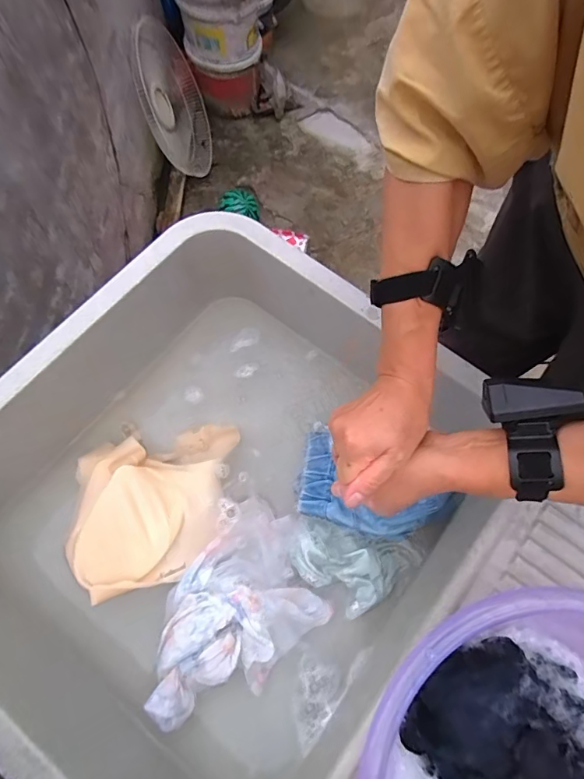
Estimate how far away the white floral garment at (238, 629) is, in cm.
54.5
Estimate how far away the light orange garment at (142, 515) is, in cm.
59.1
